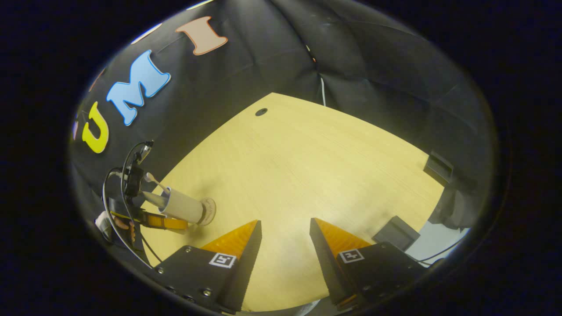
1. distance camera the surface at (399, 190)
20.1 centimetres from the camera.
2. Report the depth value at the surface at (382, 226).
17.8 centimetres.
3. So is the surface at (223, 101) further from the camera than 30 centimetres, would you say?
yes
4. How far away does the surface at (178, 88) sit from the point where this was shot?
37.3 centimetres.
